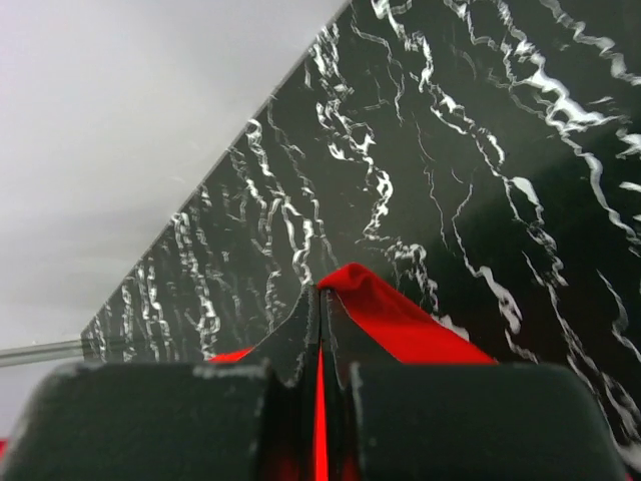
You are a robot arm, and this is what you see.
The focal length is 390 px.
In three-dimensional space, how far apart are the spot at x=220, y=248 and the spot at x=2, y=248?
Roughly 0.311m.
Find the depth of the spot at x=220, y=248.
Maybe 0.551m.
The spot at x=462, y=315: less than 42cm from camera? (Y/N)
Y
